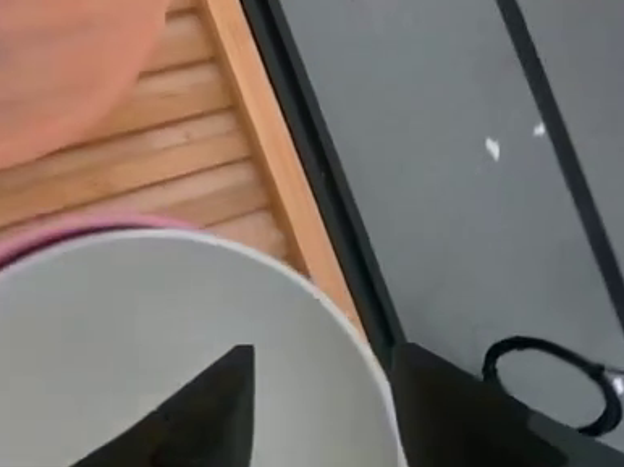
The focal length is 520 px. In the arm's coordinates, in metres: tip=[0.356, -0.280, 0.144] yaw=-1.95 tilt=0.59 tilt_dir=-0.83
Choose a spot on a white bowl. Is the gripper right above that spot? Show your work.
White bowl: pixel (80, 335)
Spot straight below the gripper: (208, 364)
Error right in the picture ≈ -0.053 m
Error up in the picture ≈ 0.010 m
Picture right, in the arm's axes = (cos(yaw), sin(yaw)) = (cos(-1.95), sin(-1.95)) = (-0.370, -0.929)
Picture up, in the arm's axes = (-sin(yaw), cos(yaw)) = (0.929, -0.370)
Move = error right × picture right + error up × picture up = -0.053 × (-0.370, -0.929) + 0.010 × (0.929, -0.370) = (0.029, 0.046) m
New position = tip + move = (0.356, -0.280) + (0.029, 0.046) = (0.385, -0.234) m
Length of the move = √(0.029² + 0.046²) = 0.054 m
Lined up (within 0.02 m)? 0.054 ≥ 0.02, so no
